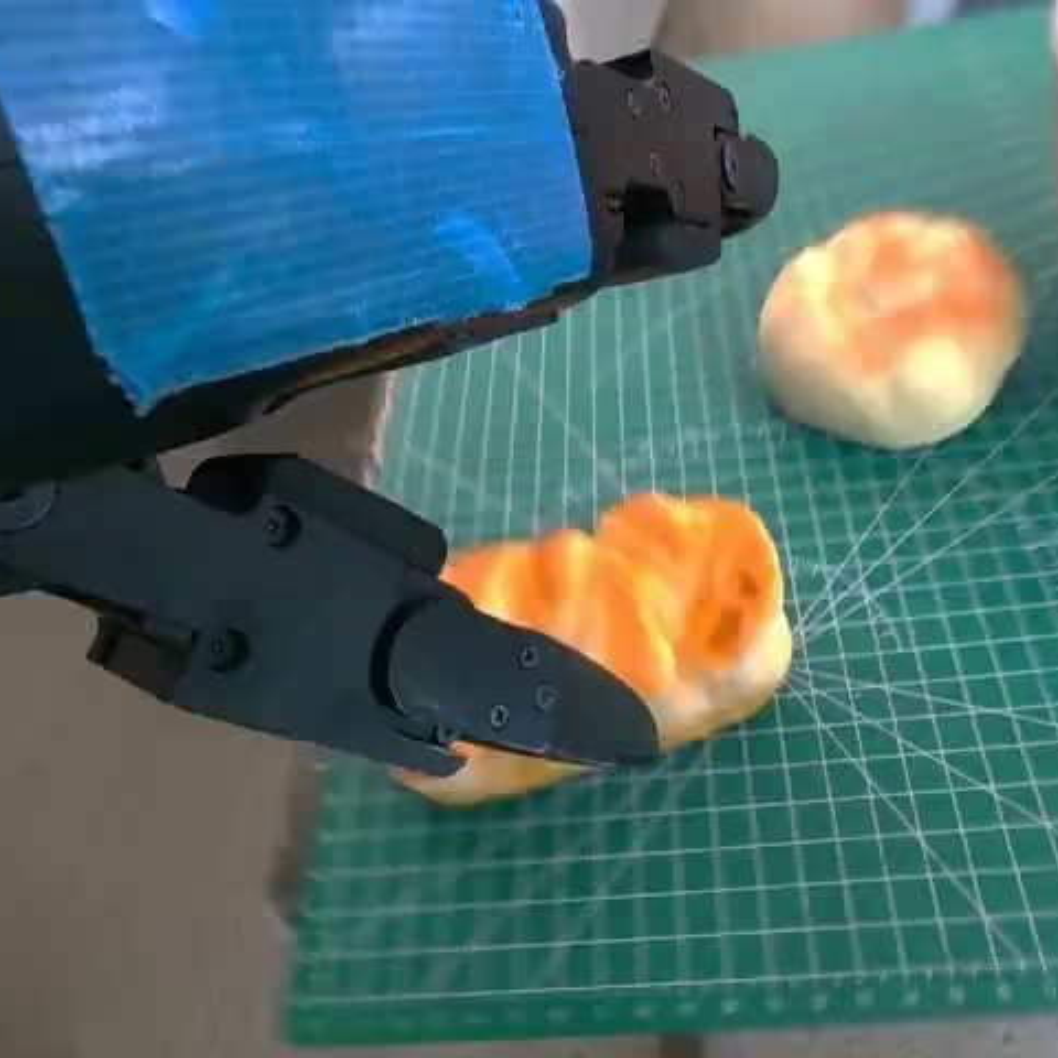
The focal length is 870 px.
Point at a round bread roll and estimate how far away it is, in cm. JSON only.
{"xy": [891, 329], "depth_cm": 24.9}
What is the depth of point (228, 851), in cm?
23.1
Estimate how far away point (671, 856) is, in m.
0.209
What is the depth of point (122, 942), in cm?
22.2
